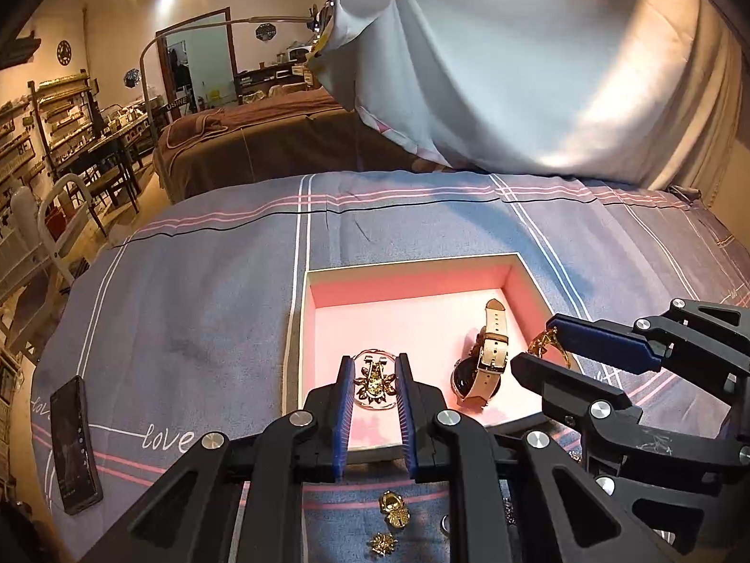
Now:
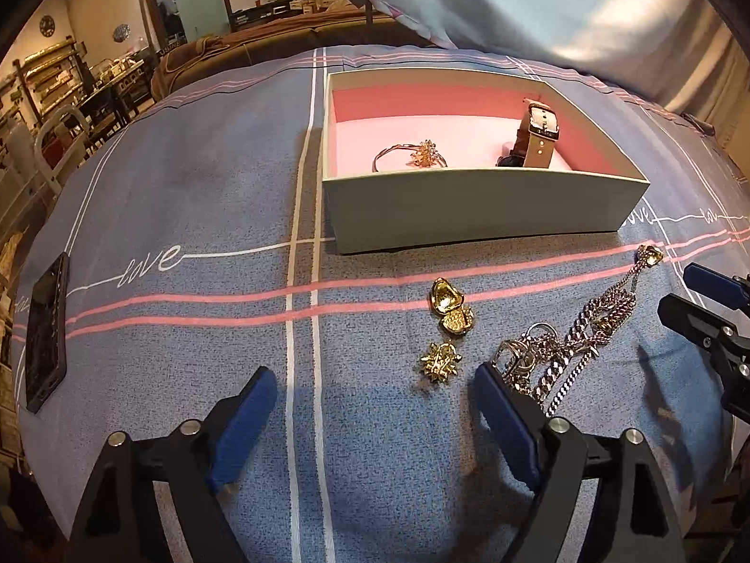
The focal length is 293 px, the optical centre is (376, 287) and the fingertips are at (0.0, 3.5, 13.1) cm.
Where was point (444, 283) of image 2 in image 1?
[391, 494]
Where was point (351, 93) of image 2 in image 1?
[327, 285]
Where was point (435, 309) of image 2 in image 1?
[383, 510]
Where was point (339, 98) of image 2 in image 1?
[316, 289]
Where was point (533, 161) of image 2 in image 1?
[479, 390]
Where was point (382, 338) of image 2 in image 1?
[347, 525]
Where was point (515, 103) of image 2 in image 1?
[485, 277]
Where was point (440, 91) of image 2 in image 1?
[411, 280]
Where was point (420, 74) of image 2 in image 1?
[392, 267]
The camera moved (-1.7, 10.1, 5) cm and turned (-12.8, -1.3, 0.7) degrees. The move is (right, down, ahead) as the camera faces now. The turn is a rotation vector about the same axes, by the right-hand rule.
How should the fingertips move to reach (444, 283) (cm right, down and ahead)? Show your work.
In image 1: (391, 494)
Lens distortion: too large to triangulate
Estimated depth ≈ 13.8 cm
Right of the camera = (x − centre x) × depth ÷ focal length = (444 − 376) × 13.8 ÷ 293 = 3.2 cm
Down from the camera = (y − centre y) × depth ÷ focal length = (283 − 287) × 13.8 ÷ 293 = -0.2 cm
From the fingertips = (right, down, depth) − fingertips = (3.2, -0.2, 13.8) − (0.0, 3.5, 13.1) = (3.2, -3.7, 0.7) cm
If I closed now, would that point be between the fingertips? no
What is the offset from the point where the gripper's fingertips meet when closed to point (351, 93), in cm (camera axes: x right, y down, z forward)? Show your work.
In image 1: (327, 285)
Lens distortion: too large to triangulate
Estimated depth ≈ 20.0 cm
Right of the camera ≈ -2.0 cm
Down from the camera ≈ -15.9 cm
From the fingertips = (right, down, depth) − fingertips = (-2.0, -15.9, 20.0) − (0.0, 3.5, 13.1) = (-2.0, -19.4, 6.9) cm
If I closed now, would that point be between the fingertips? no
